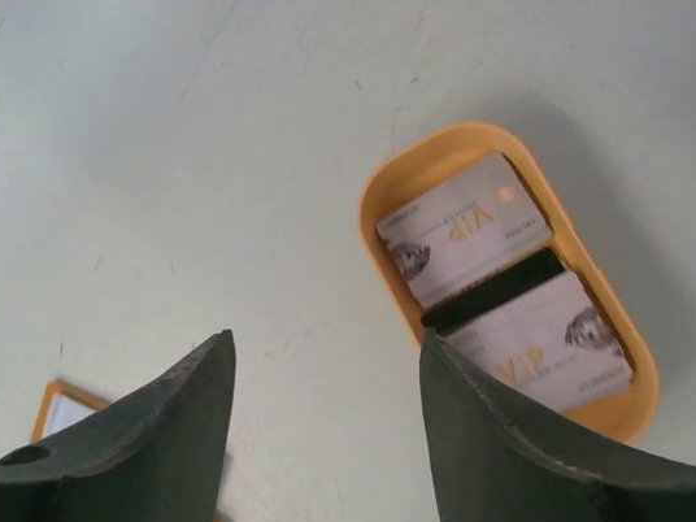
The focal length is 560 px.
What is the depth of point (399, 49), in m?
0.368
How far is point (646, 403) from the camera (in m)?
0.277
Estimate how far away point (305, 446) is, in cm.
36.2
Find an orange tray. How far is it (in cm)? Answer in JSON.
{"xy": [620, 416], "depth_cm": 29.2}
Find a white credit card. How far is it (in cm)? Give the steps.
Location: (470, 227)
Edge pixels: (399, 269), (526, 193)
Size in pixels = √((526 − 399)² + (269 − 193)²) = 148 px
Physical size ≈ 8.5 cm
Depth = focal length × physical size ÷ size in pixels = 560 × 8.5 ÷ 148 = 32.2 cm
